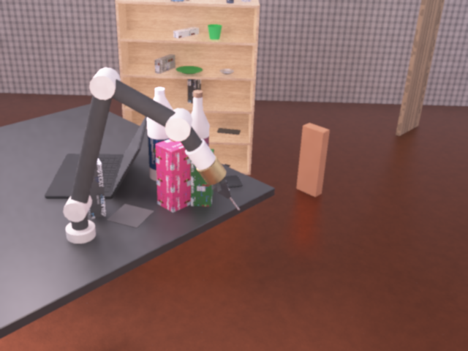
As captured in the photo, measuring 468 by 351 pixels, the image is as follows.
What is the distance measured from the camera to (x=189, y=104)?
3402 mm

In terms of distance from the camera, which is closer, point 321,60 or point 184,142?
point 184,142

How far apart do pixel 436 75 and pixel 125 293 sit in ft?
11.88

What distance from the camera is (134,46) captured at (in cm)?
337.6

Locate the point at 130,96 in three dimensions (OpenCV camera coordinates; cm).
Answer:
(-24.6, -18.9, 125.7)

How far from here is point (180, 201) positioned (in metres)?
1.62

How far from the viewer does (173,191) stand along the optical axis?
158.1 cm

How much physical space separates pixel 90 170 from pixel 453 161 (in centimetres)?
315.9

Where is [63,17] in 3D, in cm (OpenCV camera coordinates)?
(-145.5, -134.3, 450.4)

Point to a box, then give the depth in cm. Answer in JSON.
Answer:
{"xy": [172, 175], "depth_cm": 155.6}

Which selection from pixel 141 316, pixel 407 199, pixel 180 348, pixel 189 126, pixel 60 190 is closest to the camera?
pixel 189 126

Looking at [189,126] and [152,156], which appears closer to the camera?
[189,126]

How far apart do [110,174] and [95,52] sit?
315.1 cm

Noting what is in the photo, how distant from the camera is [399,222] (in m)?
3.06

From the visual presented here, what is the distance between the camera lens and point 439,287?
2.56 m

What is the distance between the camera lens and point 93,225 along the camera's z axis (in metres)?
1.47

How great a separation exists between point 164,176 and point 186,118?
36.2 centimetres

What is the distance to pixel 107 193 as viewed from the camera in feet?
5.51
